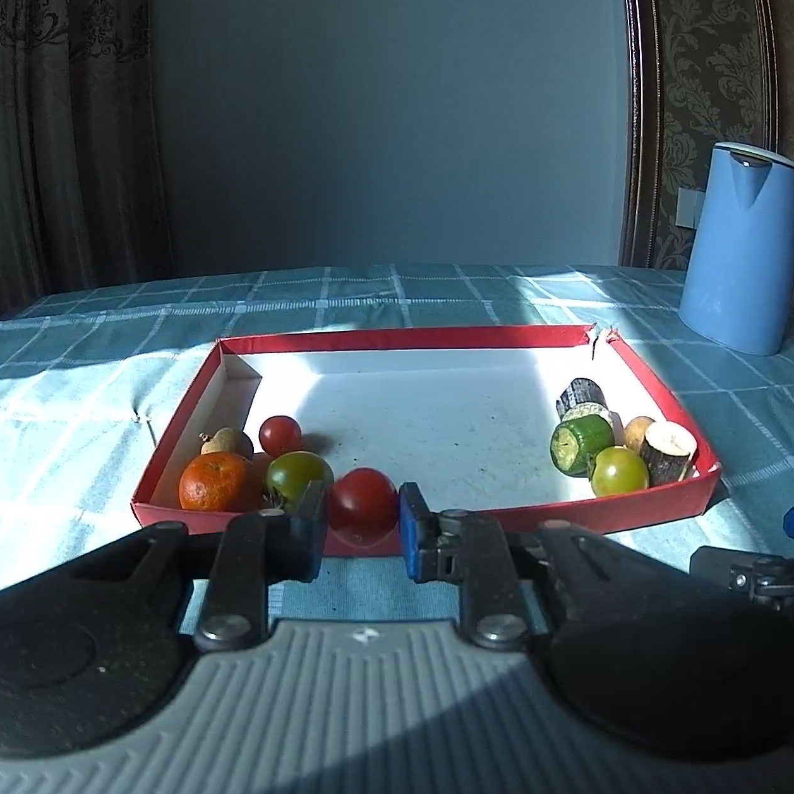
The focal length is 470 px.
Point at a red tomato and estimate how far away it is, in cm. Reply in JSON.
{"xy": [362, 500], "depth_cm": 14.2}
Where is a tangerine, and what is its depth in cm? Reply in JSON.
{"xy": [214, 480], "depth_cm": 21.7}
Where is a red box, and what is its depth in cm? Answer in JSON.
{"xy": [414, 403], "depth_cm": 33.1}
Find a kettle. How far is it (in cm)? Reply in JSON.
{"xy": [741, 272], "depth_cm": 38.3}
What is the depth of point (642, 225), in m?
0.870
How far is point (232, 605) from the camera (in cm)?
6.6
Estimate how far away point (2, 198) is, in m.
0.654
